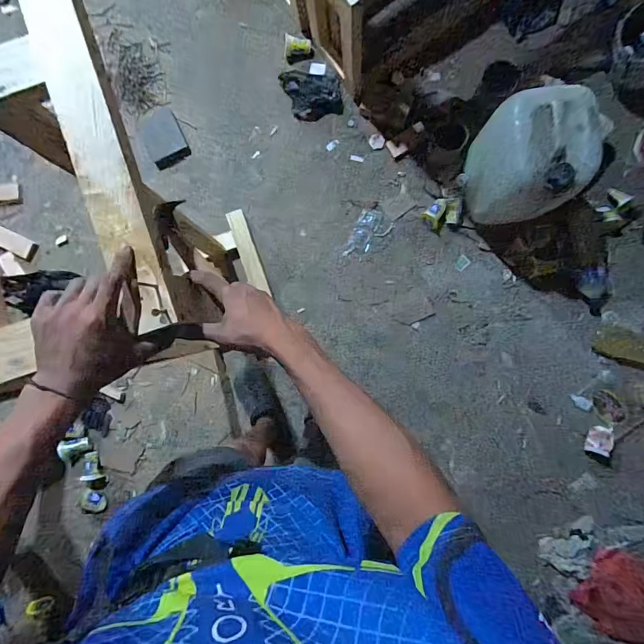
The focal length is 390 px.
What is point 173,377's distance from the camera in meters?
1.418

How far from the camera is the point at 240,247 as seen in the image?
1.392 m

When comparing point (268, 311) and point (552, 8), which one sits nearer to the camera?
point (268, 311)

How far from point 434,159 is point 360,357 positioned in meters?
0.762

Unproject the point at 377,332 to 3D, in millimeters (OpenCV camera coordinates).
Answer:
(199, 39, 1404)

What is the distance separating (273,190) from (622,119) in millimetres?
1320

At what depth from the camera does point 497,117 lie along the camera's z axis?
1.148 m

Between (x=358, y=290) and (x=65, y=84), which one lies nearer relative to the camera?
(x=65, y=84)

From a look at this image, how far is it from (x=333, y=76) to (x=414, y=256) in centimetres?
73.6

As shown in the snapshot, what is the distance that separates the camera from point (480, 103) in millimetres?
1409

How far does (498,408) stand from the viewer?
52.83 inches

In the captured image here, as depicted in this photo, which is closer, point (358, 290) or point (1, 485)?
point (1, 485)

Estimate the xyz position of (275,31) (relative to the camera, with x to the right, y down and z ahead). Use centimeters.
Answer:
(-17.9, -112.5, 151.1)

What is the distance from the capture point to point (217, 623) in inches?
10.34

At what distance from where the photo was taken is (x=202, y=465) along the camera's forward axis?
70.2 centimetres

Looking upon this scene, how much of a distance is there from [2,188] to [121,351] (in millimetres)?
1453

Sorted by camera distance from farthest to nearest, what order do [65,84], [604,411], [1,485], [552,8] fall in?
1. [552,8]
2. [604,411]
3. [65,84]
4. [1,485]

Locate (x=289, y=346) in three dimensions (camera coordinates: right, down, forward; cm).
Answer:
(-3.7, 2.7, 43.9)

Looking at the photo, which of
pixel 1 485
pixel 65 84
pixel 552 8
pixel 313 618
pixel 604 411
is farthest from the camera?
pixel 552 8

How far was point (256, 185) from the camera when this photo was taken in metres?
1.440

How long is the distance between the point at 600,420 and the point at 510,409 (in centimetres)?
26.8

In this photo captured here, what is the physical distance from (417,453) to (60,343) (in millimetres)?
365

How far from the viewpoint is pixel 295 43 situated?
1.424 metres
